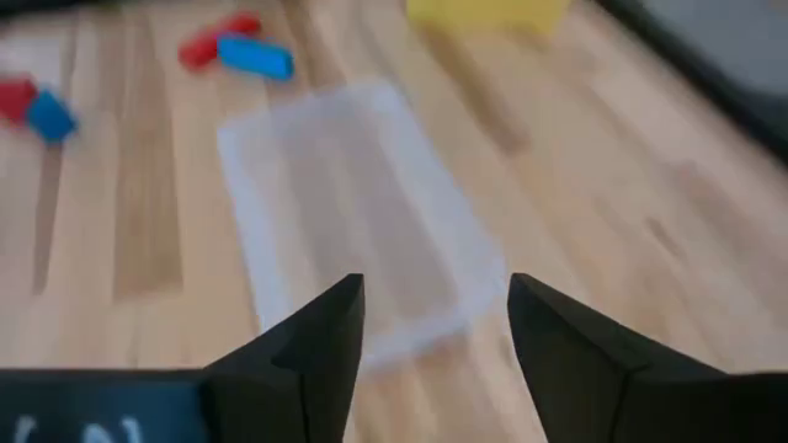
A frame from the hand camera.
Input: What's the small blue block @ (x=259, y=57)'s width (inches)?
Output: 1.2in
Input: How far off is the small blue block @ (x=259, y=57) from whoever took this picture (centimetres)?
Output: 40.1cm
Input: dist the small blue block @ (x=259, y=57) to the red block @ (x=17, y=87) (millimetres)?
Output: 214mm
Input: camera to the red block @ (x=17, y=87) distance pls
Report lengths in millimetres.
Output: 360mm
